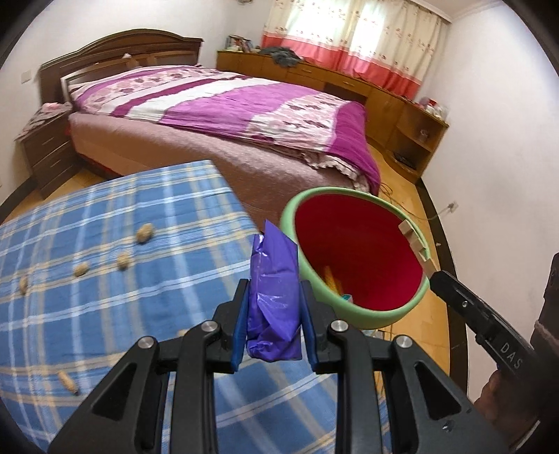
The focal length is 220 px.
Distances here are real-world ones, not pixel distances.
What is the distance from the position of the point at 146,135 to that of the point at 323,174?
2.398 ft

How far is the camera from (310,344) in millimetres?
76

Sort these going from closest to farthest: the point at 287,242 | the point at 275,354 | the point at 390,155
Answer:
the point at 275,354, the point at 287,242, the point at 390,155

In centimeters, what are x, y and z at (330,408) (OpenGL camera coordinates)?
(5.2, -17.4, -15.2)

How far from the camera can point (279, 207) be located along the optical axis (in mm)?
706

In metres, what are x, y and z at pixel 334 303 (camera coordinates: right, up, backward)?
(0.062, -0.079, -0.219)

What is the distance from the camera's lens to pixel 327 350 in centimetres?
6.8

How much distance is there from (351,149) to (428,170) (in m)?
1.796

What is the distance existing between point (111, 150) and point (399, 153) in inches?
109.28

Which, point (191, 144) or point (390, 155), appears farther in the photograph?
point (390, 155)

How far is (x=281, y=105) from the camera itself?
3.241 feet

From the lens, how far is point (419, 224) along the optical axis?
1473 mm

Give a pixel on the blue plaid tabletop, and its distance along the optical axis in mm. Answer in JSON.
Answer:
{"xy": [105, 279], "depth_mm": 190}

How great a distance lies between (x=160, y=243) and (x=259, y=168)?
0.472m

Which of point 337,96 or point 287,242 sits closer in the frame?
point 287,242

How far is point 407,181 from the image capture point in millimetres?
2004

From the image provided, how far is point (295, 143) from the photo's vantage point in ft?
2.141

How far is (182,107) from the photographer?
2.510 ft
